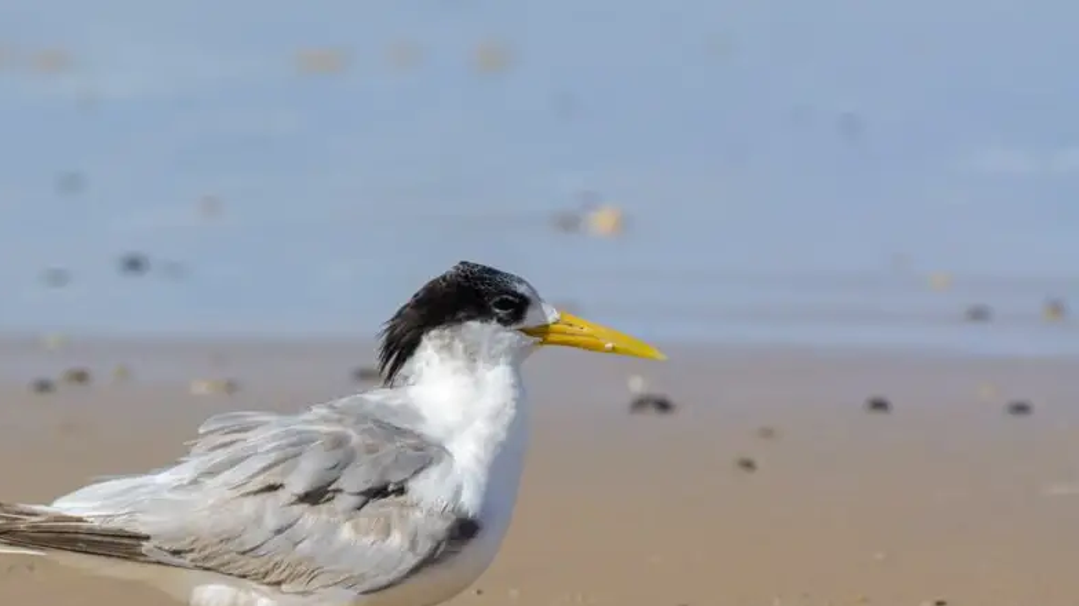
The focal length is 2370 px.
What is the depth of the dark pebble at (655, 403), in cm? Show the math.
Opposite edges: (628, 404), (676, 406)
Actual span ≈ 20.2 cm
Span in the image = √((676 - 628)² + (406 - 404)²) = 48 px
Depth = focal length × actual span / span in the image = 2370 × 20.2 / 48 = 997.4 cm
